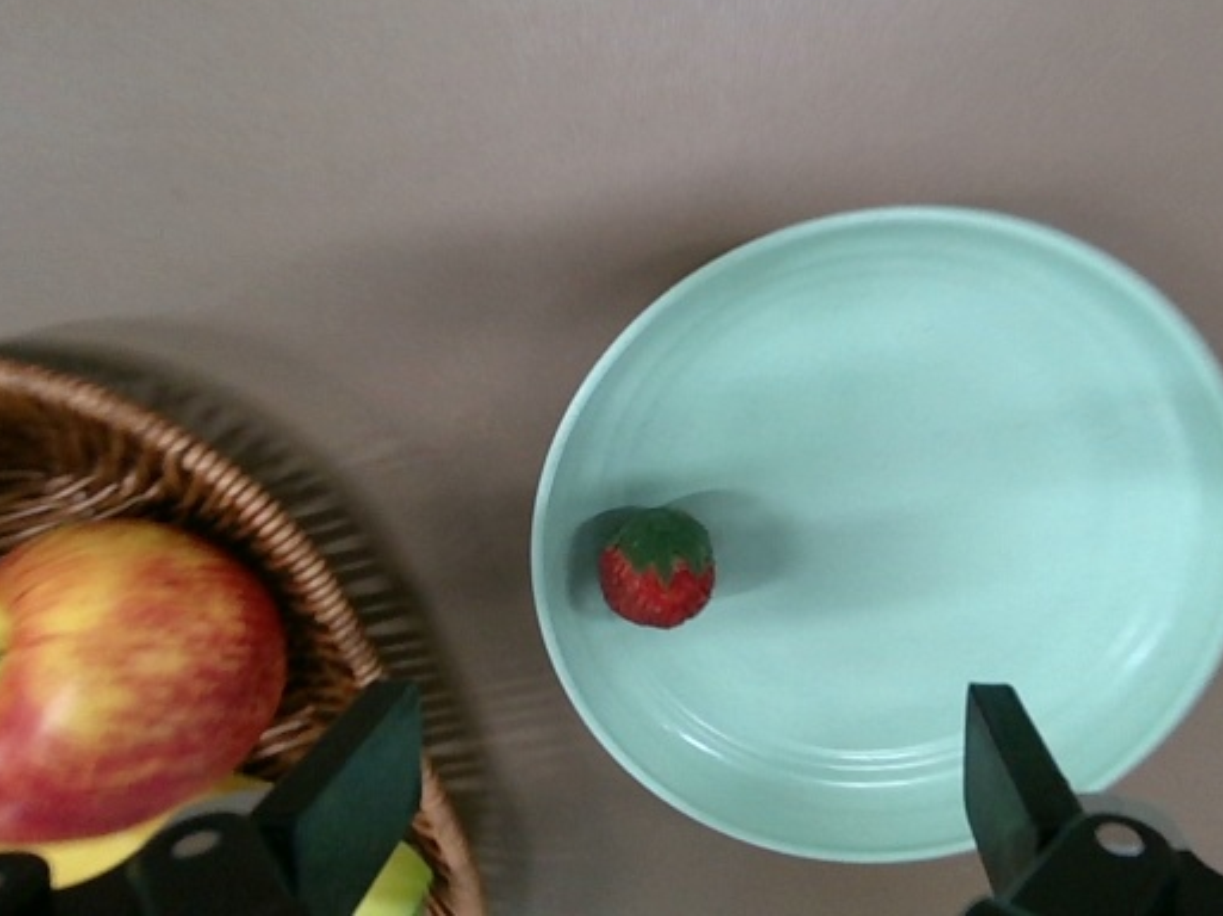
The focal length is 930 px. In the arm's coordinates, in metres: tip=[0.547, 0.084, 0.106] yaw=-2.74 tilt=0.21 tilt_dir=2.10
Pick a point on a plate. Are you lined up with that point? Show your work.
Plate: pixel (935, 466)
Spot straight below the gripper: (707, 464)
Error right in the image ≈ 0.066 m
Error up in the image ≈ -0.003 m
Image right, in the arm's axes = (cos(yaw), sin(yaw)) = (cos(-2.74), sin(-2.74)) = (-0.920, -0.391)
Image up, in the arm's axes = (-sin(yaw), cos(yaw)) = (0.391, -0.920)
Move = error right × image right + error up × image up = 0.066 × (-0.920, -0.391) + (-0.003) × (0.391, -0.920) = (-0.062, -0.023) m
Goal = tip + move = (0.547, 0.084) + (-0.062, -0.023) = (0.485, 0.061) m
Distance to move = √((-0.062)² + (-0.023)²) = 0.066 m
Lined up (within 0.02 m)? 0.066 ≥ 0.02, so no
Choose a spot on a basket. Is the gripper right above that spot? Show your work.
Basket: pixel (311, 590)
Spot straight below the gripper: (707, 464)
Error right in the image ≈ -0.102 m
Error up in the image ≈ -0.018 m
Image right, in the arm's axes = (cos(yaw), sin(yaw)) = (cos(-2.74), sin(-2.74)) = (-0.920, -0.391)
Image up, in the arm's axes = (-sin(yaw), cos(yaw)) = (0.391, -0.920)
Move = error right × image right + error up × image up = -0.102 × (-0.920, -0.391) + (-0.018) × (0.391, -0.920) = (0.087, 0.056) m
Goal = tip + move = (0.547, 0.084) + (0.087, 0.056) = (0.634, 0.140) m
Distance to move = √(0.087² + 0.056²) = 0.103 m
Lined up (within 0.02 m)? 0.103 ≥ 0.02, so no
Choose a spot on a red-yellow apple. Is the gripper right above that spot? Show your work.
Red-yellow apple: pixel (118, 678)
Spot straight below the gripper: (707, 464)
Error right in the image ≈ -0.130 m
Error up in the image ≈ -0.017 m
Image right, in the arm's axes = (cos(yaw), sin(yaw)) = (cos(-2.74), sin(-2.74)) = (-0.920, -0.391)
Image up, in the arm's axes = (-sin(yaw), cos(yaw)) = (0.391, -0.920)
Move = error right × image right + error up × image up = -0.130 × (-0.920, -0.391) + (-0.017) × (0.391, -0.920) = (0.113, 0.066) m
Goal = tip + move = (0.547, 0.084) + (0.113, 0.066) = (0.660, 0.150) m
Distance to move = √(0.113² + 0.066²) = 0.131 m
Lined up (within 0.02 m)? 0.131 ≥ 0.02, so no
